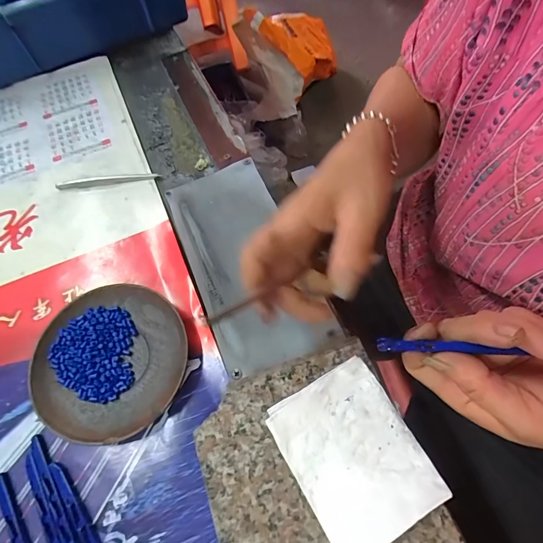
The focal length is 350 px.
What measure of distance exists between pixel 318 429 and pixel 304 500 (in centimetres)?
4.1

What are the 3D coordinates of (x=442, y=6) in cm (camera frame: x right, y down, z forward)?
(13.0, -20.2, 26.7)

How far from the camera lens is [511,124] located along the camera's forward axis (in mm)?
233

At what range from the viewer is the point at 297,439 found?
22.2 centimetres

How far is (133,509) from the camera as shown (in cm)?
23.4

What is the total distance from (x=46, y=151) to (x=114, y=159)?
0.268 ft

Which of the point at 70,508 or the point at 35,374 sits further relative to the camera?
the point at 35,374

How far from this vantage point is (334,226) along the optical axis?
0.720ft

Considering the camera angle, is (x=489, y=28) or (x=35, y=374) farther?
(x=35, y=374)

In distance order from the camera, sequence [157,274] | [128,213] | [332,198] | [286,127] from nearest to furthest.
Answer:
[332,198], [157,274], [128,213], [286,127]

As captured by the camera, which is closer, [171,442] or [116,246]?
[171,442]

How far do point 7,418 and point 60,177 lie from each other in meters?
0.227

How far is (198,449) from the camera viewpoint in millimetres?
226

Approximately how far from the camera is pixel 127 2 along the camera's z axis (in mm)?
421

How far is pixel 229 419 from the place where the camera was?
9.20 inches

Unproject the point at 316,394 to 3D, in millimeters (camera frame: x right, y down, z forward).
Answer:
(30, 81, 232)

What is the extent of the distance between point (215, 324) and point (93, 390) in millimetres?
101

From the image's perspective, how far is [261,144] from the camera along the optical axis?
1122 mm

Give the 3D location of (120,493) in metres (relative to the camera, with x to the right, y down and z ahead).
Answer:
(-0.103, 0.151, 0.238)

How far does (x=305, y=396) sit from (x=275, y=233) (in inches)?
4.33

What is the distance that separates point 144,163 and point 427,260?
31.3 cm

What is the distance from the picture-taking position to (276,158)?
1.203 m

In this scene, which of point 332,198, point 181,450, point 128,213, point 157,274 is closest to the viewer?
point 332,198
